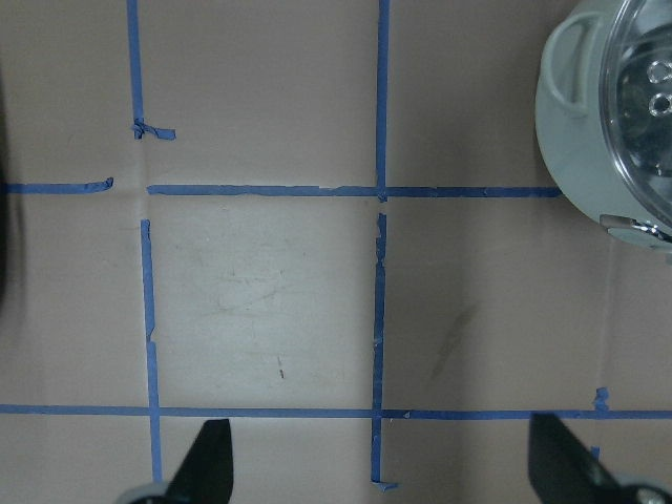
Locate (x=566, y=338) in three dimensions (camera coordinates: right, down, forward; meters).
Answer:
(0.237, 0.092, 0.509)

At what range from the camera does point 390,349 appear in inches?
20.16

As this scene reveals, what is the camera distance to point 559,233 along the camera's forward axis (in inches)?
19.37

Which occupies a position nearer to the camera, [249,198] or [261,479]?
[249,198]

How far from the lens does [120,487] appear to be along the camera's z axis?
0.54 m

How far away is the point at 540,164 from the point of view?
0.48m

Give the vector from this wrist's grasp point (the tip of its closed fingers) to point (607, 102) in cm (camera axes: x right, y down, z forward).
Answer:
(17.8, -16.4, 18.4)

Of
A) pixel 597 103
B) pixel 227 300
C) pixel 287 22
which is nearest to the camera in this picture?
pixel 597 103

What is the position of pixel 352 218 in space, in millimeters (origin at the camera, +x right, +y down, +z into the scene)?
(12, -33, 491)

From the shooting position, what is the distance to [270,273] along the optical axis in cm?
50.0

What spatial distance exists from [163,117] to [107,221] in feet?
0.39

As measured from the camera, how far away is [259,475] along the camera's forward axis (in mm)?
535

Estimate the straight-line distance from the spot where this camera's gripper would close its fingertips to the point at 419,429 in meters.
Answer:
0.40

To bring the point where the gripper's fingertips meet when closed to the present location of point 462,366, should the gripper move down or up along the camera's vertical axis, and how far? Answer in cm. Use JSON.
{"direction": "down", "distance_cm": 6.4}

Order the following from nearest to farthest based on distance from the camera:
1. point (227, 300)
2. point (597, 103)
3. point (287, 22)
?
point (597, 103) → point (287, 22) → point (227, 300)

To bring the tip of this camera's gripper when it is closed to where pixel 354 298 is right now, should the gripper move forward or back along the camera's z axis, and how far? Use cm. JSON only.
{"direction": "forward", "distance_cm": 34.3}

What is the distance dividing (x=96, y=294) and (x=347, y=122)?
31.3cm

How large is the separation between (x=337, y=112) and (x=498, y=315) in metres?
0.26

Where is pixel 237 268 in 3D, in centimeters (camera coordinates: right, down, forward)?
(-10.6, 1.8, 49.9)

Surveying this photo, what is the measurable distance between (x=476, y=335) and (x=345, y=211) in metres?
0.19

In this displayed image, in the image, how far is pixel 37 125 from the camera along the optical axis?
477 mm

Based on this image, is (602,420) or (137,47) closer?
(137,47)

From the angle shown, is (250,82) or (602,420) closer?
(250,82)

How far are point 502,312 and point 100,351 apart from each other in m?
0.42

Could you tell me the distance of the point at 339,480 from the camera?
53.6 centimetres

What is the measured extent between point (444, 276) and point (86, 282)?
1.214 ft

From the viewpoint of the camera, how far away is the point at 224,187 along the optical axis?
1.593 feet
